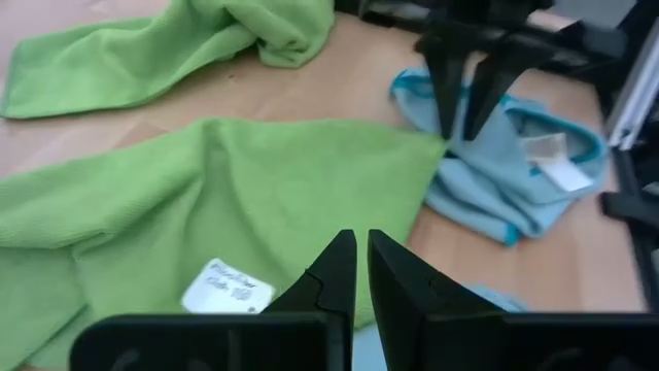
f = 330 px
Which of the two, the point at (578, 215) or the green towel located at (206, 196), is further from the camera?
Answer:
the point at (578, 215)
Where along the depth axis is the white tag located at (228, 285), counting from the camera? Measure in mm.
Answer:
about 205 mm
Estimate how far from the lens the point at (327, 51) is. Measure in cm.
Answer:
about 38.8 cm
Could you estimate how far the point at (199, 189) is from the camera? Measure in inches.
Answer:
about 9.0 in
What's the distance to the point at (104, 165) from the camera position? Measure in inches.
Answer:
about 9.2 in
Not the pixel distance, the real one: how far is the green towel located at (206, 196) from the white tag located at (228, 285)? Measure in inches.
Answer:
about 2.6 in
